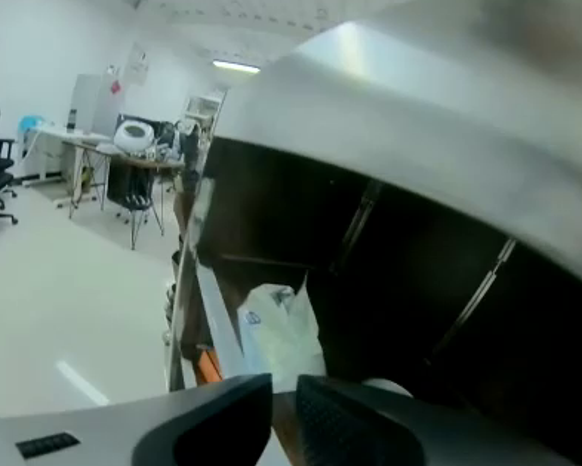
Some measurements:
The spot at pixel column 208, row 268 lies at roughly 1.3 feet from the camera.
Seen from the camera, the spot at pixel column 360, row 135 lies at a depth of 0.3 feet.
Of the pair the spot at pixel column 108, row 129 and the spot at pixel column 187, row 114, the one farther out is the spot at pixel column 187, row 114.
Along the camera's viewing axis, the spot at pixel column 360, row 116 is 0.3 feet out.
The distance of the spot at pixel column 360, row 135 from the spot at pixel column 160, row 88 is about 14.2 feet.
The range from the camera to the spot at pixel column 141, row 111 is 9.9 feet.
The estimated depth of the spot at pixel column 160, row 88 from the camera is 10.0 feet.
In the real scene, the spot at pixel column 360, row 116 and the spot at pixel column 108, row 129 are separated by 12.0 feet, point to point.
